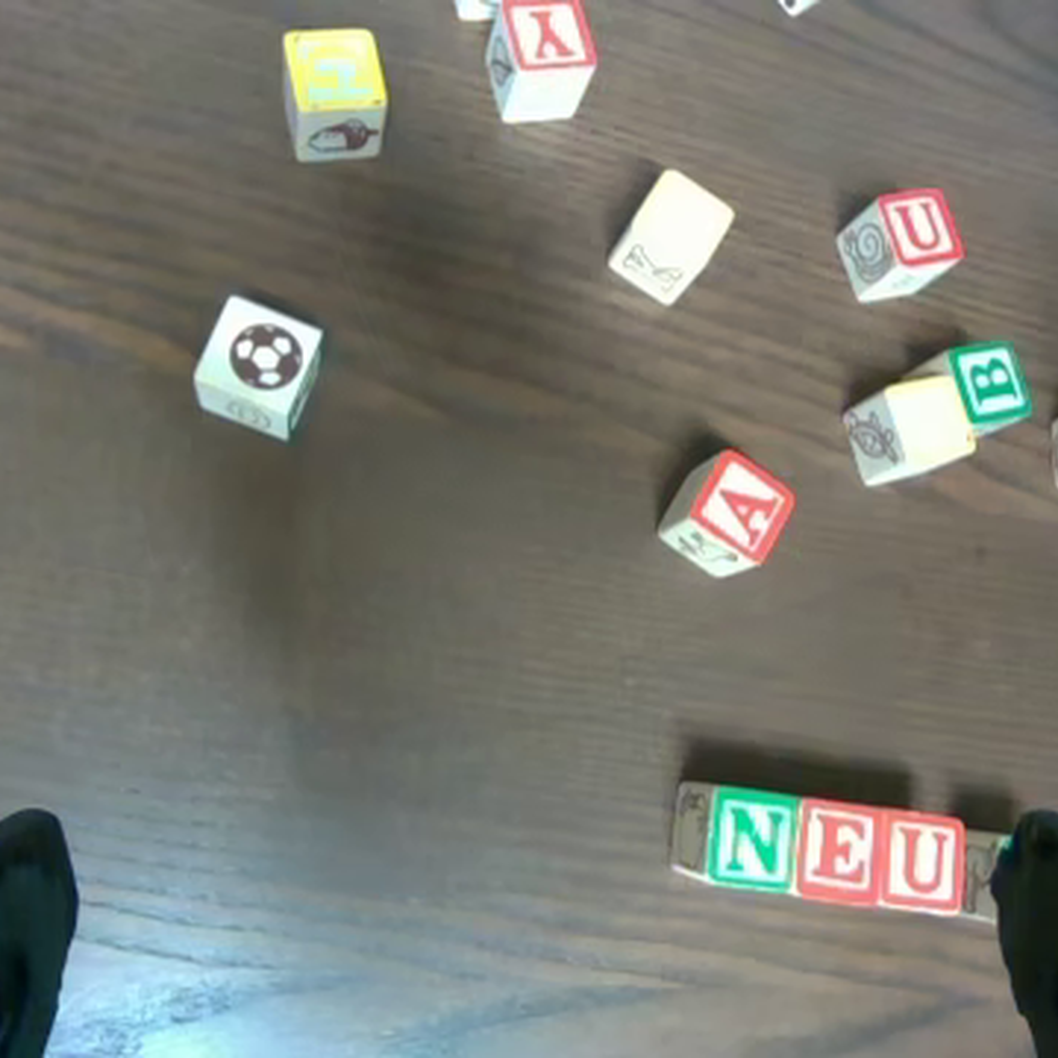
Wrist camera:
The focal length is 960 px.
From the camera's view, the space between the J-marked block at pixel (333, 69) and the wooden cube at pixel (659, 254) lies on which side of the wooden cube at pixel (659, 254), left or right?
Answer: left
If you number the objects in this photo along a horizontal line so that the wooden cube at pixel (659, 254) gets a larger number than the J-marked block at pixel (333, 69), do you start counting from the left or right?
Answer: left
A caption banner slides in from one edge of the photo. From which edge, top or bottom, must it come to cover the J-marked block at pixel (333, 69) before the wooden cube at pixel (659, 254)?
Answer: top
